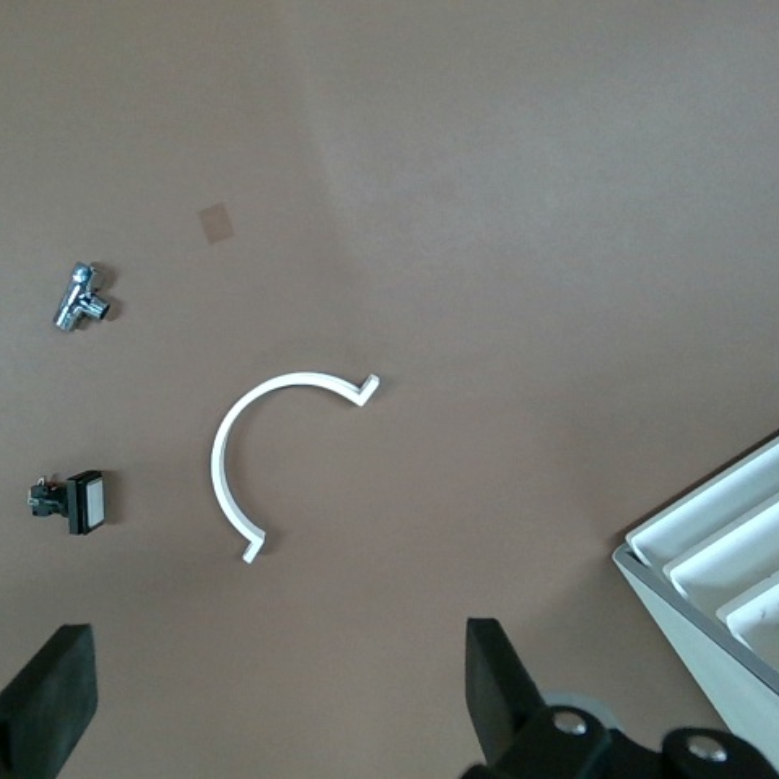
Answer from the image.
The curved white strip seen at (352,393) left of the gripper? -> No.
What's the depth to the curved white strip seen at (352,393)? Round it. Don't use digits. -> Twenty-one inches.
